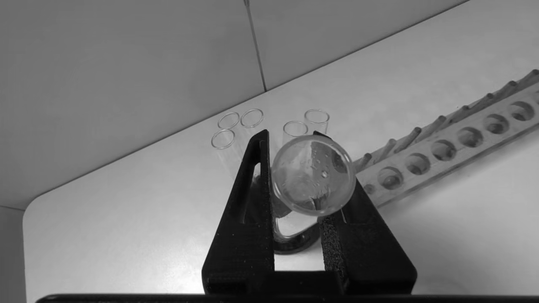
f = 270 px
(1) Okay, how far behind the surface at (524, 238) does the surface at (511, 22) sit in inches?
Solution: 4.4
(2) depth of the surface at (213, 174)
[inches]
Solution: 14.5
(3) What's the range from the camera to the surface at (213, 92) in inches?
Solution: 14.3
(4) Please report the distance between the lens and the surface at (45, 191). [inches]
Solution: 15.3
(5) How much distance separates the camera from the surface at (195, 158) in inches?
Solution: 15.0
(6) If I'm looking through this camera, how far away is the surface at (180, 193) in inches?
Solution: 14.4
